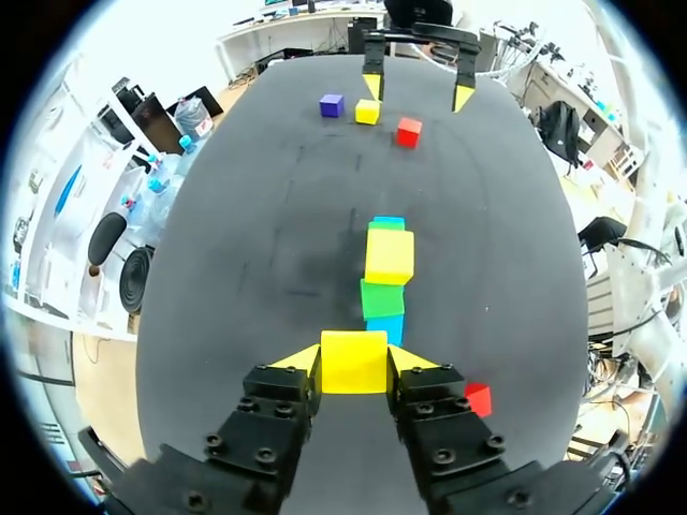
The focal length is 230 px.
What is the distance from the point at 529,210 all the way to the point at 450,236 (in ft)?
0.516

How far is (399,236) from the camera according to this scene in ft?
0.484

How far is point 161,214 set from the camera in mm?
750

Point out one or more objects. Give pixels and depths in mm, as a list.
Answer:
- purple cube (332, 104): 292 mm

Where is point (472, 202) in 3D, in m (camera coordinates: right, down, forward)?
(0.155, -0.079, 0.258)

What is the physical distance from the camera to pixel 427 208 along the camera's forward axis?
0.256 meters

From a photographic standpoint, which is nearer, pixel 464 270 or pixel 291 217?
pixel 464 270

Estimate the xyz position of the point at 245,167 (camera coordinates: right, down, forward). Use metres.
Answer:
(-0.161, -0.141, 0.288)

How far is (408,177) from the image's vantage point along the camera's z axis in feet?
0.889

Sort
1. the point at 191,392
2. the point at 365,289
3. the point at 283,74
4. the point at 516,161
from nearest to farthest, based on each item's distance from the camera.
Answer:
the point at 365,289 → the point at 191,392 → the point at 516,161 → the point at 283,74

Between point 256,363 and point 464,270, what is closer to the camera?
point 256,363

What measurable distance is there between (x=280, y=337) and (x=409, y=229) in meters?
0.181

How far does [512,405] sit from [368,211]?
0.292 meters

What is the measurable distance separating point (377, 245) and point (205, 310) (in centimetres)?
21.7

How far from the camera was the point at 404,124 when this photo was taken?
10.49 inches

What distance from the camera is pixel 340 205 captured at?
25.9 cm

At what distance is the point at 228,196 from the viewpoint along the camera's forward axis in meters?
0.273

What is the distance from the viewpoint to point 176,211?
0.271m
